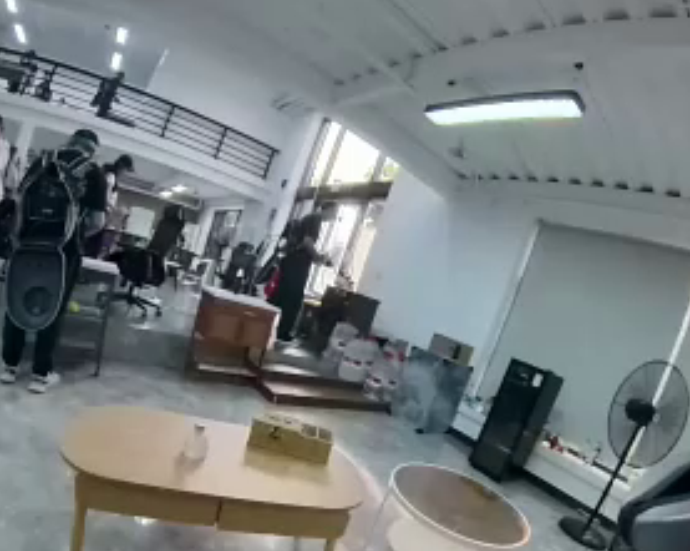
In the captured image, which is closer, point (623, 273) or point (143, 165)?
point (623, 273)

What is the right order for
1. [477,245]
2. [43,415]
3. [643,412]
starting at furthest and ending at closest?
[477,245] > [643,412] > [43,415]

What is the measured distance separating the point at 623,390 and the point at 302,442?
2.602 metres

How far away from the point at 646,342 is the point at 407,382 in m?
2.540

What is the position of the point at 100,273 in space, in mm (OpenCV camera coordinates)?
(-1816, -102, 2662)

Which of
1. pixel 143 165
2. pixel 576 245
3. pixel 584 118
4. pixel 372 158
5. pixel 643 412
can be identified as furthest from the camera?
pixel 143 165

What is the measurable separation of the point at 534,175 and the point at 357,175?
426.7 cm

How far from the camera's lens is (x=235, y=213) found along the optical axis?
11.087 m

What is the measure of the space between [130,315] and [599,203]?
15.889ft

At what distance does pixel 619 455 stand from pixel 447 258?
10.707 ft

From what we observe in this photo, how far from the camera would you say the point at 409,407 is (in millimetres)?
3893

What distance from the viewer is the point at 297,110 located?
10393 millimetres

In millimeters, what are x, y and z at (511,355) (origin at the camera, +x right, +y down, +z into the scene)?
(1888, 837, 3940)

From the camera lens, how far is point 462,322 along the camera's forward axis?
4.478 m

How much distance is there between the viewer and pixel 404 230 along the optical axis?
5.797 metres

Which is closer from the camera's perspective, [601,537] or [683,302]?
[601,537]

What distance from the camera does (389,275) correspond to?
5721 mm

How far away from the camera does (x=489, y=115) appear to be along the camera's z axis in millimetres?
2724

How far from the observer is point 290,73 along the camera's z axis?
3.639 meters

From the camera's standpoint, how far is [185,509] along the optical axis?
93.7cm

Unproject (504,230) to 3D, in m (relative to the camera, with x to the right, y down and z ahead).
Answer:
(1.914, -0.613, 4.468)

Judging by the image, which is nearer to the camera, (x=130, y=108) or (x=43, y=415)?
(x=43, y=415)

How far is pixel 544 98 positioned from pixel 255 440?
258.5cm
